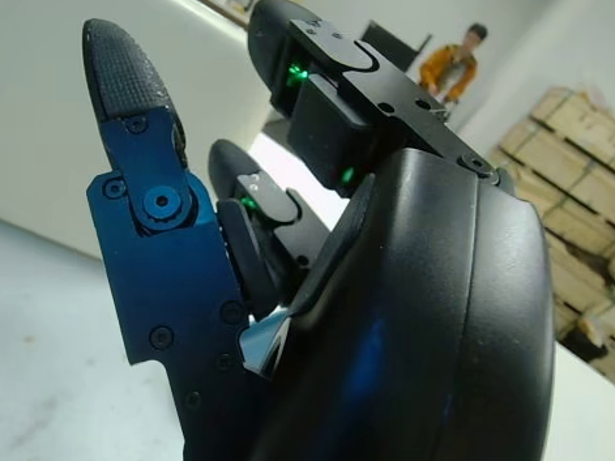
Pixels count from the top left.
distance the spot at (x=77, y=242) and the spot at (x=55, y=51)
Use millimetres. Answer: approximately 113 millimetres
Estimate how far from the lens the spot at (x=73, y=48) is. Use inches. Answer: approximately 7.4 inches
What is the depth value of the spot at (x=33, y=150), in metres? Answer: approximately 0.214 metres
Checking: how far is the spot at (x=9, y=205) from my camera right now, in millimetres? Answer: approximately 227 millimetres
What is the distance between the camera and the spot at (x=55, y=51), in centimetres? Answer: approximately 18.9 centimetres
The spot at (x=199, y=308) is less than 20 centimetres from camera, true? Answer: yes
